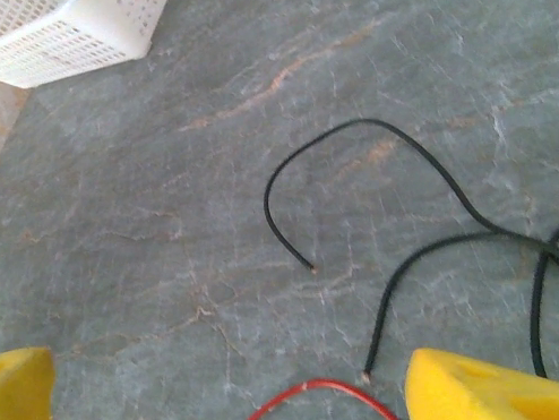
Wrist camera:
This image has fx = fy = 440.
Question: How much should the hand move in the plane normal to the approach direction to point right at the white basket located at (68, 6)? Report lengths in cm. Roughly is fine.
Answer: left 14 and up 6

